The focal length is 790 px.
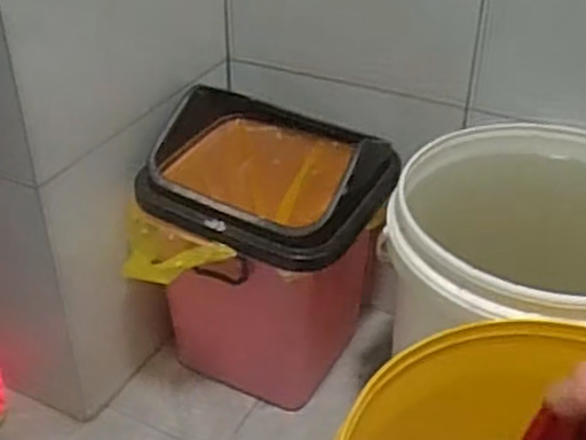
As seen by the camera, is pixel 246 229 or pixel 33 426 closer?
pixel 246 229

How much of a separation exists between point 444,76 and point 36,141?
0.486 m

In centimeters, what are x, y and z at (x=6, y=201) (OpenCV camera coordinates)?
(-30.1, -2.0, 82.3)

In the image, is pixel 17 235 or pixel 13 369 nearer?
pixel 17 235

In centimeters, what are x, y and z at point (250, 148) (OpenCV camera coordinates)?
(-5.7, -9.5, 105.4)

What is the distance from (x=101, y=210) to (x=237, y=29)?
0.970ft

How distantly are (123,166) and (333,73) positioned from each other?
0.954ft

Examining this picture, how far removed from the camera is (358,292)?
107.2 cm

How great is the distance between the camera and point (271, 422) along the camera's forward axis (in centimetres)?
95.6

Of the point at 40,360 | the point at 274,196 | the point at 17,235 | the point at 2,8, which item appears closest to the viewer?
the point at 2,8

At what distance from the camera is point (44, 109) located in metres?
0.761

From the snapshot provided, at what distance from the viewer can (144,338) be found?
1.027 m

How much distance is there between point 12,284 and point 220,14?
16.22 inches

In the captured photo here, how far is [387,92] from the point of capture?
0.984m

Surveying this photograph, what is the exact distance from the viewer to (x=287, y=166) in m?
1.061

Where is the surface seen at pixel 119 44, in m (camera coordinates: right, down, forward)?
(-0.187, -0.190, 0.850)

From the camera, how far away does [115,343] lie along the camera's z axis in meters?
0.973

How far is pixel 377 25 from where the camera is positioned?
97.2 cm

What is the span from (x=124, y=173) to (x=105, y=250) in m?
0.091

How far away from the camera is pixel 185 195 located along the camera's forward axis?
871 mm

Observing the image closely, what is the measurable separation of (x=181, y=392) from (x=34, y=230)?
0.310 meters

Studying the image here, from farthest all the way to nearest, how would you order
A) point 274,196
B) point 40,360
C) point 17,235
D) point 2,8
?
point 274,196 > point 40,360 > point 17,235 > point 2,8

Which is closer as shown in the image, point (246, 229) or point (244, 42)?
point (246, 229)
